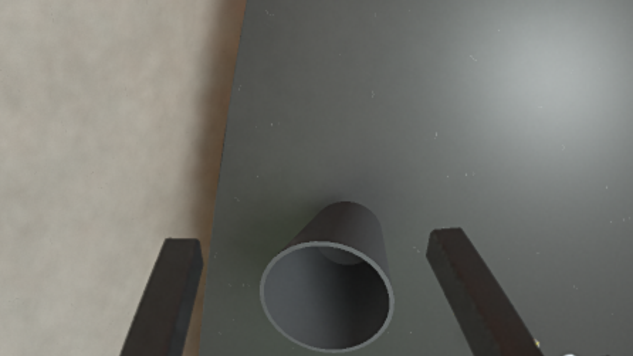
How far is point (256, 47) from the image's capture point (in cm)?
32.5

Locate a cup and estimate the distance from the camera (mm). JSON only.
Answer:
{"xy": [331, 281], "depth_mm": 342}

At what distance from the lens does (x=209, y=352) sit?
44.3 centimetres

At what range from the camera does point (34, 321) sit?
0.238m

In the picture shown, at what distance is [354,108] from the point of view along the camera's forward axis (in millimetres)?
325

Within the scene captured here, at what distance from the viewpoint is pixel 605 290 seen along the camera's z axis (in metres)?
0.325

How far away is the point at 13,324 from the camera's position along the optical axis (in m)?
0.214

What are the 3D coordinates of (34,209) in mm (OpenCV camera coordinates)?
(-186, 23, 222)

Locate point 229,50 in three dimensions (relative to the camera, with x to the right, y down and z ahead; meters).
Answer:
(-0.106, -0.157, 0.471)

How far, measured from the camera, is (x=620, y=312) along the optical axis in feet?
1.075

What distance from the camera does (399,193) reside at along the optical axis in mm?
339
